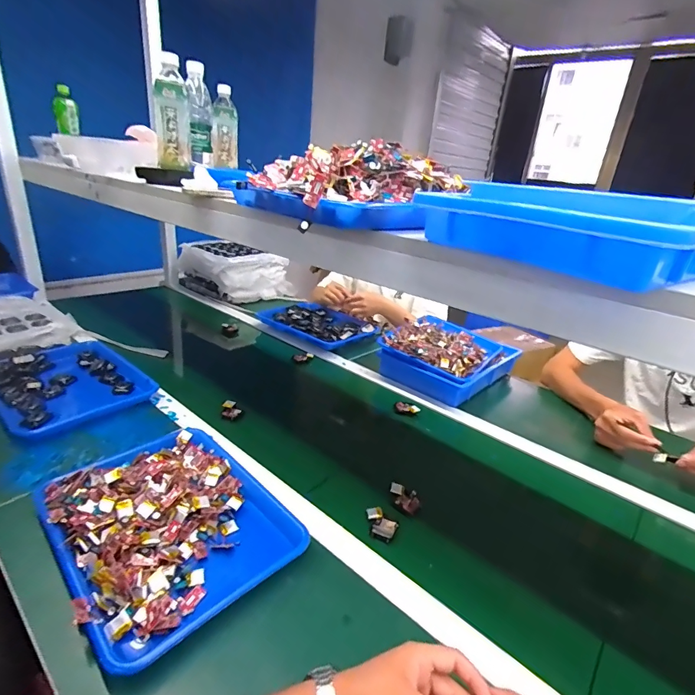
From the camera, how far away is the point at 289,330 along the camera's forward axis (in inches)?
44.92

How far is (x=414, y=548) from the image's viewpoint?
56.1 centimetres

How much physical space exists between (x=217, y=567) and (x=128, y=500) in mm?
148

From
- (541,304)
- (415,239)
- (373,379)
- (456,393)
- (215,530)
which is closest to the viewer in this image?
(541,304)

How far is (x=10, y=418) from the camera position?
0.736m

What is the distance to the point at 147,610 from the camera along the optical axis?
442 millimetres

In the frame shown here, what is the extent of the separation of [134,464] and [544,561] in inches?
28.60

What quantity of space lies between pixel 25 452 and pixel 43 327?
406 millimetres

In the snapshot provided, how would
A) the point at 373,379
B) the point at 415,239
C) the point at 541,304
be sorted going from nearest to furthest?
the point at 541,304
the point at 415,239
the point at 373,379

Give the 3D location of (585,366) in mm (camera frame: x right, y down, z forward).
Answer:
(589, 47, 1027)

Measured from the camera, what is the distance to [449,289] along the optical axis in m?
0.397

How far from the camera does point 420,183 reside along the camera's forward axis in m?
0.468

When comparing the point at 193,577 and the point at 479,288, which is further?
the point at 193,577

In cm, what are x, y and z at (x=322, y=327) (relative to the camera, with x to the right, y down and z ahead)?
(-7.2, -5.9, 119.5)

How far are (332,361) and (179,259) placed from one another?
766 millimetres

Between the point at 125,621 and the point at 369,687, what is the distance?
0.871 ft

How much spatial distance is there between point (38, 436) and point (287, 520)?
457 mm

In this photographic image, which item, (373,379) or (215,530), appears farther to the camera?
(373,379)

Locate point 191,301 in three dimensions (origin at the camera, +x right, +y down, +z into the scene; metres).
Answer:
(-0.548, -0.163, 1.457)

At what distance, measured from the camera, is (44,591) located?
66.0 centimetres

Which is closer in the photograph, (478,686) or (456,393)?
(478,686)

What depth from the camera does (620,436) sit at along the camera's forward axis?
771mm

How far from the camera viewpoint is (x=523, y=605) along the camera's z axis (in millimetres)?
521
